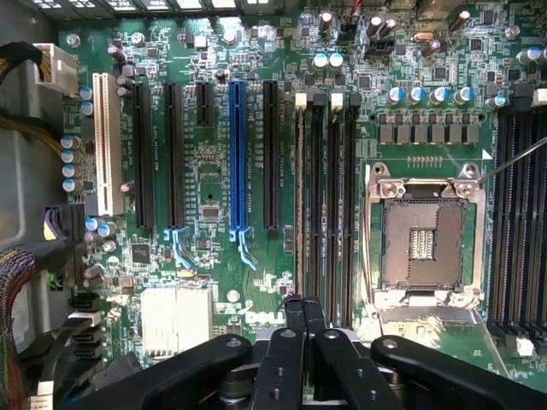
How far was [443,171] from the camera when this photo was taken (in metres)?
0.21

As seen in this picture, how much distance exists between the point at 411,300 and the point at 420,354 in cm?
12.5

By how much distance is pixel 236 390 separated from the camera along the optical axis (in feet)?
0.31

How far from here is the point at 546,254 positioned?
0.21 m

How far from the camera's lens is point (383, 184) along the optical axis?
206 mm

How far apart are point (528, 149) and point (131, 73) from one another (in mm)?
228

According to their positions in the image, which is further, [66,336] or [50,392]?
[66,336]

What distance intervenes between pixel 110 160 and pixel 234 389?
0.16 m

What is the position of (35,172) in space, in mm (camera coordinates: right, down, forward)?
(-144, -22, 201)

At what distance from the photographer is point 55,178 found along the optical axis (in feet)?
0.70

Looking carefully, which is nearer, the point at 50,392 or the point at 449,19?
the point at 50,392

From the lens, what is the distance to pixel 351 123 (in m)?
0.20

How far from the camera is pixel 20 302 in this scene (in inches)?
7.63

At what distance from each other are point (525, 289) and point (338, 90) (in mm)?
173

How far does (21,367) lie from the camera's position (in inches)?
6.31

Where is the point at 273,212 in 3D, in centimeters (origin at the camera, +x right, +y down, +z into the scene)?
(0.1, 0.2, 21.1)

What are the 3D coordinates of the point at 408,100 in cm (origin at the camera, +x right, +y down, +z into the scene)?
(8.2, -6.6, 20.4)

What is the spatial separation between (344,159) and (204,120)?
0.09m

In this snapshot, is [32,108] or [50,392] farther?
[32,108]

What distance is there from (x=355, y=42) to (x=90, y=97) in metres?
0.17

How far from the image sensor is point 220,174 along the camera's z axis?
0.21 meters
